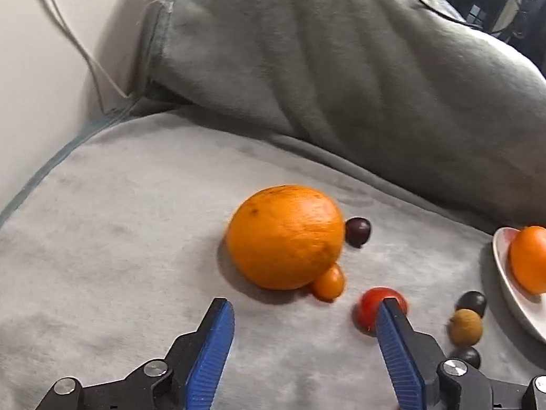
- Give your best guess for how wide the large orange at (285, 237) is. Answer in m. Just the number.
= 0.071
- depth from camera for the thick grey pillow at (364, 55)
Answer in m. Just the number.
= 0.260
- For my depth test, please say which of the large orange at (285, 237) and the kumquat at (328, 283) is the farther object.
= kumquat
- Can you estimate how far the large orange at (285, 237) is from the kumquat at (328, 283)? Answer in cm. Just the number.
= 5.5
